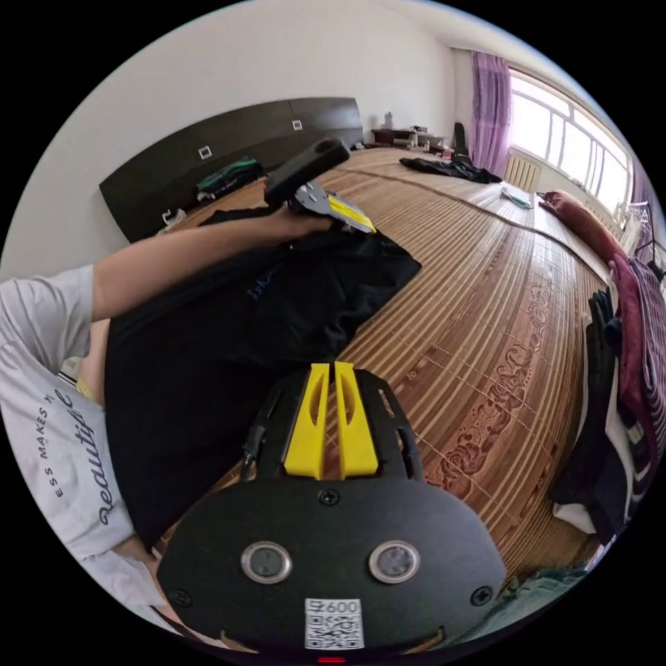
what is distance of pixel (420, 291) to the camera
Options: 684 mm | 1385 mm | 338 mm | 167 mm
338 mm
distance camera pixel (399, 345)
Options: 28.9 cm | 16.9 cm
28.9 cm
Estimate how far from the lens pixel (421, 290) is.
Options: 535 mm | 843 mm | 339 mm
339 mm
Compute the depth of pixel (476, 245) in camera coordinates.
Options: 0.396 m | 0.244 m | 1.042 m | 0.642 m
0.396 m
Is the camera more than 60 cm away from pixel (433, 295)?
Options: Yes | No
No
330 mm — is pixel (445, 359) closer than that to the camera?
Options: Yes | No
Yes
